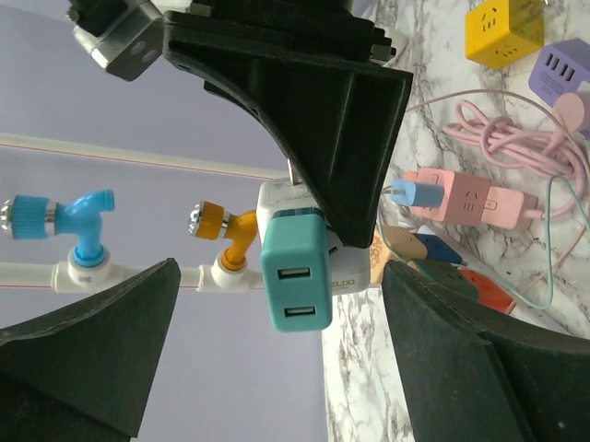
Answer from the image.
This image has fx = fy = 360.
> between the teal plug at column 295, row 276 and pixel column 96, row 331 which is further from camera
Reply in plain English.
Of the teal plug at column 295, row 276 and pixel column 96, row 331, the one sitting further away is the teal plug at column 295, row 276.
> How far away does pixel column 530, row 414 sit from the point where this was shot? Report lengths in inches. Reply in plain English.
From where the picture was taken, pixel column 530, row 414 is about 2.4 in away.
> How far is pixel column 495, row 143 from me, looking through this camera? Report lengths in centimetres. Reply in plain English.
Pixel column 495, row 143 sits 39.3 cm from the camera.
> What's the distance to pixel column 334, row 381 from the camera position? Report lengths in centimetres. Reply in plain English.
Pixel column 334, row 381 sits 74.6 cm from the camera.
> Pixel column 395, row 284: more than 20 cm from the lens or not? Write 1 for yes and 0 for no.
0
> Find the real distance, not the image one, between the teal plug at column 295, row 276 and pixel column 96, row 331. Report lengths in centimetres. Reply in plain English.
Straight-line distance, the teal plug at column 295, row 276 to pixel column 96, row 331: 7.2 cm.
